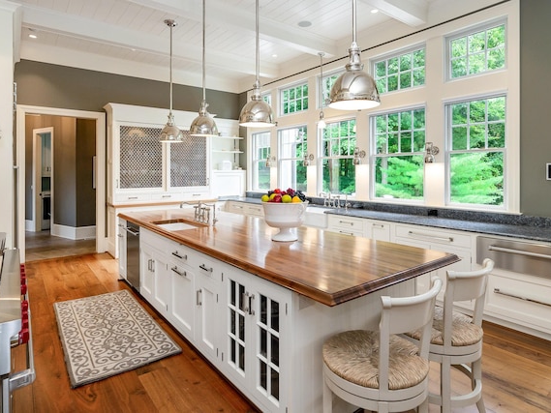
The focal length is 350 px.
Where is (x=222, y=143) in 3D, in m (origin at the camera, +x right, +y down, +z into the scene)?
(-1.12, -1.32, 7.35)

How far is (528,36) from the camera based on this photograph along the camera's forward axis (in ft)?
11.3

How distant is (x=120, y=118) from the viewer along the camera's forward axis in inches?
220

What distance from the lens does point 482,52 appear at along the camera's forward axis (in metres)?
3.85

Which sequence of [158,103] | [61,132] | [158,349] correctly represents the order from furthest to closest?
[61,132] > [158,103] > [158,349]

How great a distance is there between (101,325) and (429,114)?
421 cm

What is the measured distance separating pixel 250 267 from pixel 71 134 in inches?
280

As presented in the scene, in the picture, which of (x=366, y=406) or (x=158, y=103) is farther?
(x=158, y=103)

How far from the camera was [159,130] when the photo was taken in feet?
20.0

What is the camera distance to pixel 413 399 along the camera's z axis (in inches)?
57.0

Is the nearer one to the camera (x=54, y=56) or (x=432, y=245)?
(x=432, y=245)

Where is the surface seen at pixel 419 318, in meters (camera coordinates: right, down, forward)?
(0.61, 0.47, 1.49)

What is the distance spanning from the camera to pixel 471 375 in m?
1.96

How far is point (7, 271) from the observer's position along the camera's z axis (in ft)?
5.49

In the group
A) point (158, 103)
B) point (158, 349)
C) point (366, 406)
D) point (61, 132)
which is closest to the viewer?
point (366, 406)

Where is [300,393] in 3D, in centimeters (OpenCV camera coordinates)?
(12, 91, 171)

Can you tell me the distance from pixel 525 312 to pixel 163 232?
3116 mm

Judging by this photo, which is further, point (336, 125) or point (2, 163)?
point (336, 125)

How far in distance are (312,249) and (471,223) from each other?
88.5 inches

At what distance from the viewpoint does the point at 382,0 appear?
3665 mm

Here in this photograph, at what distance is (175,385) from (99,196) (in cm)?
467

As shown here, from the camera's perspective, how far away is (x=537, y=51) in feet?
11.1

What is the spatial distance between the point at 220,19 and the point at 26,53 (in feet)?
10.5
